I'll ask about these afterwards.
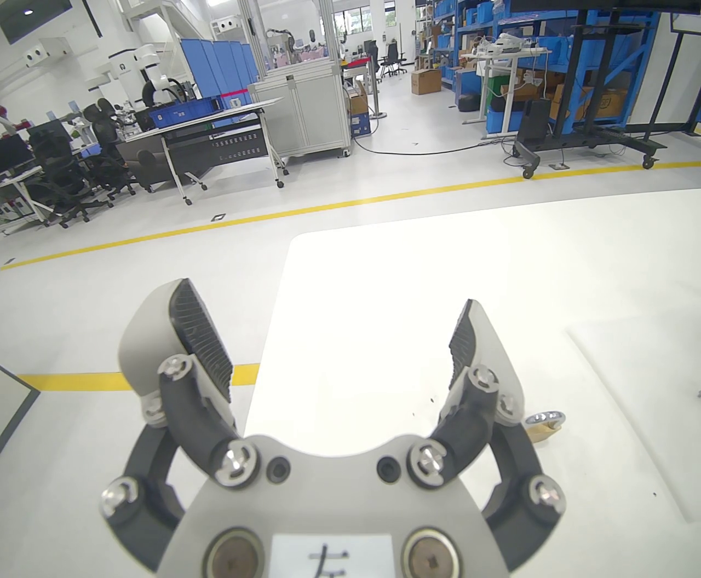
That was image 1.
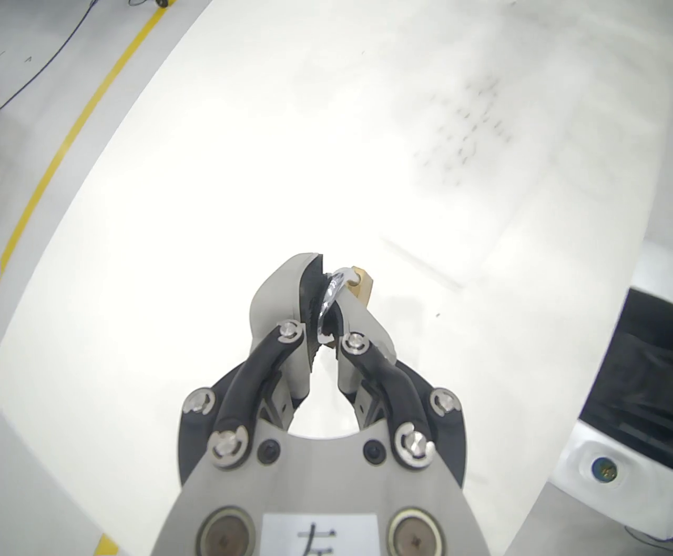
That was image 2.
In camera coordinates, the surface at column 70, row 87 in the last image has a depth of 149 cm.
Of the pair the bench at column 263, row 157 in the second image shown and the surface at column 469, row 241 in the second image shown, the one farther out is the bench at column 263, row 157 in the second image shown.
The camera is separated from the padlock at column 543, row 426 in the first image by 21 cm.
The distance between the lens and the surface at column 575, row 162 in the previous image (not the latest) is 207 cm.
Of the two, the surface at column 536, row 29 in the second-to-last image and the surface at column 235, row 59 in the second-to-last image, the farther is the surface at column 235, row 59 in the second-to-last image.
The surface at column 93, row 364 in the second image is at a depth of 27 cm.
